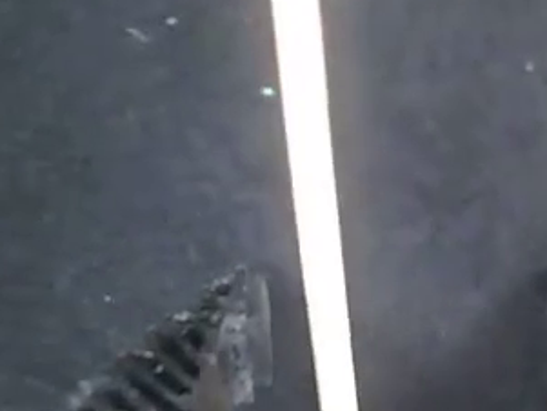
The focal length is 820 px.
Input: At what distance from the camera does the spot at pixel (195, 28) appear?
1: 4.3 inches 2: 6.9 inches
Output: 1
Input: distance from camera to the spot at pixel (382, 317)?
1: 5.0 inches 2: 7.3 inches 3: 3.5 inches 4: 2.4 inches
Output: 1
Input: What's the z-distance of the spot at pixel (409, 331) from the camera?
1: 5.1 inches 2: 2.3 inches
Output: 1
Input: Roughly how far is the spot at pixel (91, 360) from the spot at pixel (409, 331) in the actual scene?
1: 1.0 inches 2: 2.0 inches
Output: 2
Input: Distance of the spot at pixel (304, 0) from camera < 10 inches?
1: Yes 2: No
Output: 1
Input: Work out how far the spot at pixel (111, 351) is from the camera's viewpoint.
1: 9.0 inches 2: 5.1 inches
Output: 2
